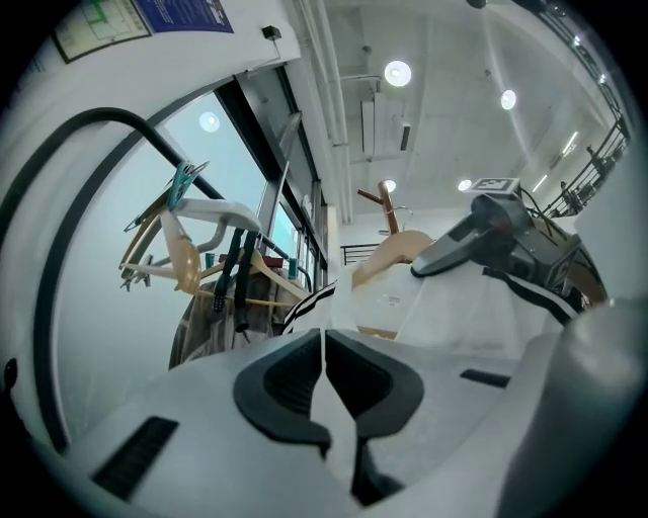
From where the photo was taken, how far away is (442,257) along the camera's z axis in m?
0.133

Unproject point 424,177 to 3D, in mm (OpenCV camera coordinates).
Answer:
(3221, -2500, 3980)

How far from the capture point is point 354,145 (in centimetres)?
338.0

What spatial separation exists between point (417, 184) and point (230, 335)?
574.3 centimetres

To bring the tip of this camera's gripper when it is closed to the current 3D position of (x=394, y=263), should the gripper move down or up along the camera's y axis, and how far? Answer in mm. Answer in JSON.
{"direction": "up", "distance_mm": 43}

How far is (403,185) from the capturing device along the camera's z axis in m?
4.372

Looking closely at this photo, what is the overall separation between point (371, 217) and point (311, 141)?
3.493 meters

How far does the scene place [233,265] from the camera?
14.74 inches

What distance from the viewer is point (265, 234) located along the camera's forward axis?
107.0 centimetres

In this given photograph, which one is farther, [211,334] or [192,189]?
[192,189]

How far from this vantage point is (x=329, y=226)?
424.2cm

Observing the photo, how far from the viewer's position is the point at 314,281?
2598 mm

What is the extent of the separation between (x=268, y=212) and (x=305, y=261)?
975mm

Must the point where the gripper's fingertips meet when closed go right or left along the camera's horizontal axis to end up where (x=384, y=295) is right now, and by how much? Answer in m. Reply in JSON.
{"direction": "right", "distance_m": 0.070}

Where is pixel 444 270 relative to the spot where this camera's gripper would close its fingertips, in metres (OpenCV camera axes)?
(0.121, -0.039, 0.026)

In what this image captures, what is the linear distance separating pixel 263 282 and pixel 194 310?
9.22 inches

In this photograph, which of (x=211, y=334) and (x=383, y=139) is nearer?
(x=211, y=334)

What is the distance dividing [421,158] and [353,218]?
290.7cm

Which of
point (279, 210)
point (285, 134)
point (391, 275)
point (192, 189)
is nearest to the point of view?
point (391, 275)

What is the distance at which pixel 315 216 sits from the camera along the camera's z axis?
3.272 meters

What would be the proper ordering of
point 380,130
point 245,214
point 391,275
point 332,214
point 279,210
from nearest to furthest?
point 245,214
point 391,275
point 279,210
point 380,130
point 332,214

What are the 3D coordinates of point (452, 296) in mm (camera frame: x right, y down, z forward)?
(129, 40, 123)

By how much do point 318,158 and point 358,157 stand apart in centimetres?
135.1

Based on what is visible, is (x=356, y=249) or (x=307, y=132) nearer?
(x=307, y=132)

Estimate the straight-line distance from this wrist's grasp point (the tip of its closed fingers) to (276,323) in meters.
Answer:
0.337

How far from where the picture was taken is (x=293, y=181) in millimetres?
1591

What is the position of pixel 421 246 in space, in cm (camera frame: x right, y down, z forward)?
(14.1, -1.5, 19.5)
